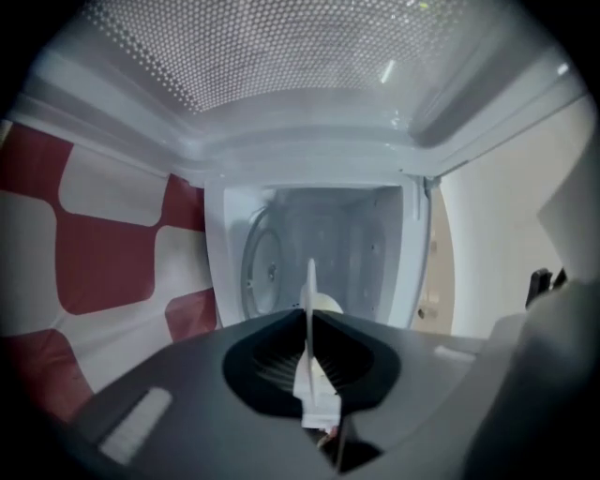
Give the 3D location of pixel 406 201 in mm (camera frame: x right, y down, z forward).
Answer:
(109, -41, 126)

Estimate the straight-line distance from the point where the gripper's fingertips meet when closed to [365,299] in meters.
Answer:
0.238

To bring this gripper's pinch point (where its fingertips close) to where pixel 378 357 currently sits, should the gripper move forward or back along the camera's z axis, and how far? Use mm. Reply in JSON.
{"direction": "back", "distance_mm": 65}

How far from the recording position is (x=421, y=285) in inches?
5.10

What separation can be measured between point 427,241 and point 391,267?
49mm

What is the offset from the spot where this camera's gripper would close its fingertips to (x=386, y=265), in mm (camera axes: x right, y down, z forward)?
(93, -22, 43)

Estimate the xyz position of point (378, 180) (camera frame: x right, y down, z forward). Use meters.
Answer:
(0.068, -0.053, 0.111)

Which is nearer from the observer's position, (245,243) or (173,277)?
(173,277)

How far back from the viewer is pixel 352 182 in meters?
0.116

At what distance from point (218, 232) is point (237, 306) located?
9.2cm

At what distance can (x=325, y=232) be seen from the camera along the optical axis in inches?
15.60

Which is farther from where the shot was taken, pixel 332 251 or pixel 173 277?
pixel 332 251

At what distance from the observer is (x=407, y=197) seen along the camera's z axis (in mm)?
125

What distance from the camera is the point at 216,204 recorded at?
0.137 metres

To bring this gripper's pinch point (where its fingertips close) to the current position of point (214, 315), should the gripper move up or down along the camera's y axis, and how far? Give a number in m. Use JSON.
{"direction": "down", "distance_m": 0.049}

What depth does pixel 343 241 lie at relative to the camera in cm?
39.7

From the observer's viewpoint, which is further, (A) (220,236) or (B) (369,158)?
(A) (220,236)

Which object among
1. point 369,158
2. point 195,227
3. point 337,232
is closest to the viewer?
point 369,158

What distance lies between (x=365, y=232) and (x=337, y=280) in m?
0.188

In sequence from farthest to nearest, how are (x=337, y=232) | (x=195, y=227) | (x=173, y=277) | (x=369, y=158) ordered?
1. (x=337, y=232)
2. (x=195, y=227)
3. (x=173, y=277)
4. (x=369, y=158)

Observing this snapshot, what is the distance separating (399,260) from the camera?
0.132 metres

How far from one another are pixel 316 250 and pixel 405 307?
28.5 cm

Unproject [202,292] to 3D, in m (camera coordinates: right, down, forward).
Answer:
(-0.122, 0.066, 0.148)

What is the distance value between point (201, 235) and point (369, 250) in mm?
296

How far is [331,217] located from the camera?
1.270 feet

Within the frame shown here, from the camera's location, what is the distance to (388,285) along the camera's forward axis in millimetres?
149

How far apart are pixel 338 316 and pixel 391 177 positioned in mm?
124
